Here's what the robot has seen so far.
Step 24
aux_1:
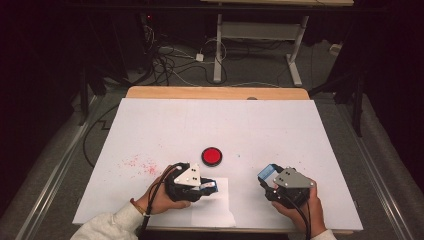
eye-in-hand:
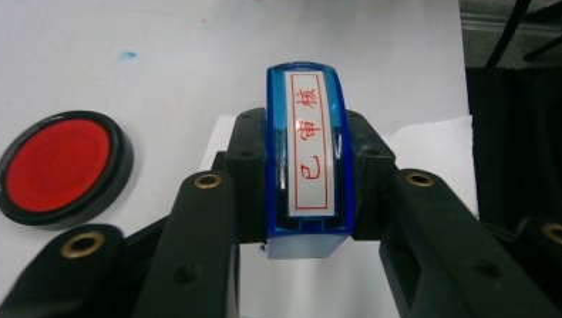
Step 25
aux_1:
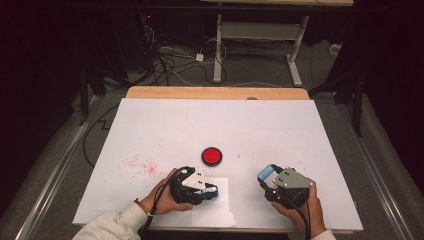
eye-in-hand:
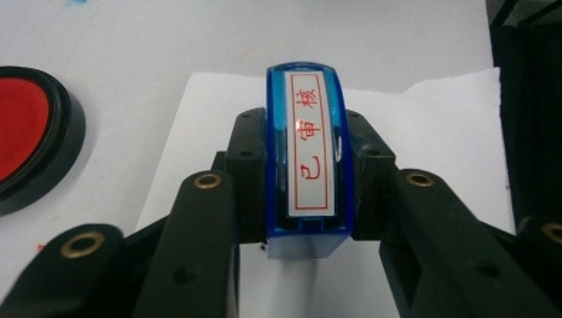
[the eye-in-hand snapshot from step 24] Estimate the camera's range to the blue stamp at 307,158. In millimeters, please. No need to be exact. 88 mm
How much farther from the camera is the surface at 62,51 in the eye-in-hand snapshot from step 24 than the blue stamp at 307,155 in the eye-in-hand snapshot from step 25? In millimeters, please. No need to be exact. 133 mm
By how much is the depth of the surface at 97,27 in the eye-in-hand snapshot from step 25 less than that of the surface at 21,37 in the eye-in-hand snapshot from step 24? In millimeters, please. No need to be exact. 66 mm
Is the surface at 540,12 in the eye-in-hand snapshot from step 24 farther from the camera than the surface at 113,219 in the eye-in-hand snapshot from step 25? yes
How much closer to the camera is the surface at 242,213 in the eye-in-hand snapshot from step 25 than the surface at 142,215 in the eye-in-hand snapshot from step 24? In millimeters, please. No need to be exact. 74 mm
